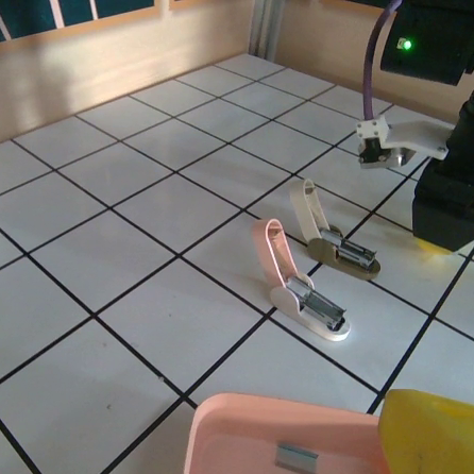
To face the pink tray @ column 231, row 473 head-on, the hand should translate 3 centimeters to the right and 16 centimeters down.
The approach depth from the fingertips to the pink tray is about 10 centimeters.
